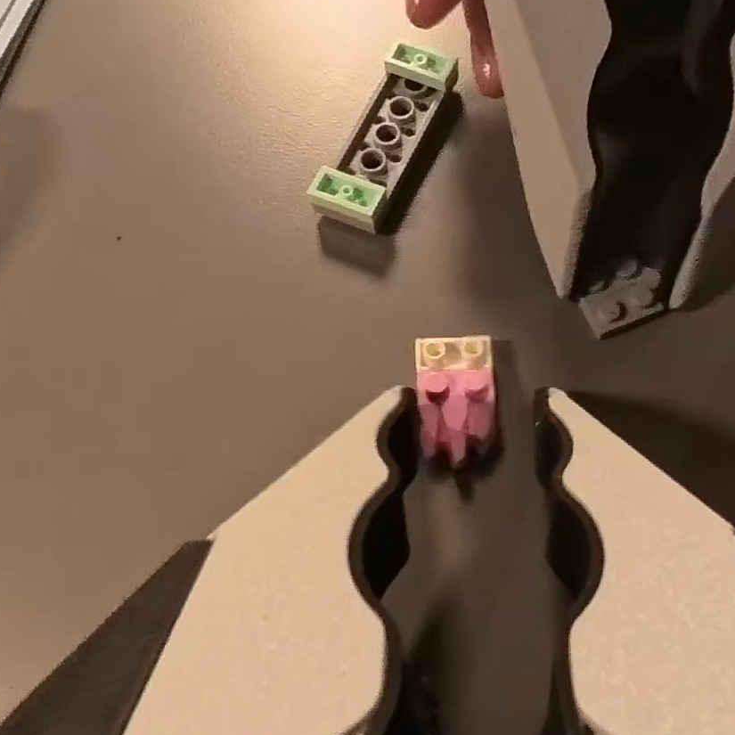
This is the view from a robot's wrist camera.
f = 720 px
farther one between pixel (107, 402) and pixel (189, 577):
Pixel (107, 402).
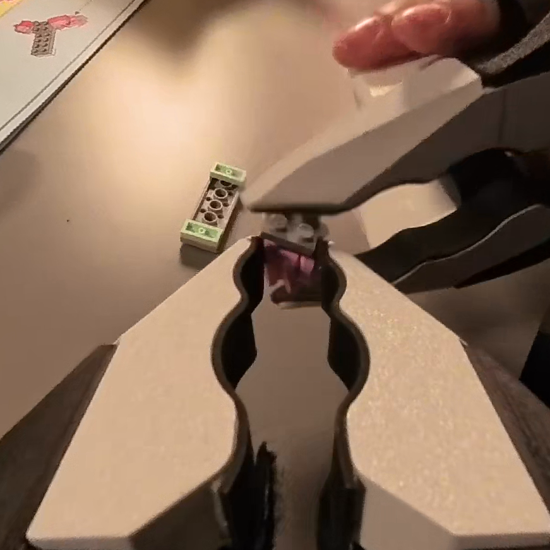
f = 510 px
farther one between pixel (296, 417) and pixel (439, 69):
Pixel (296, 417).
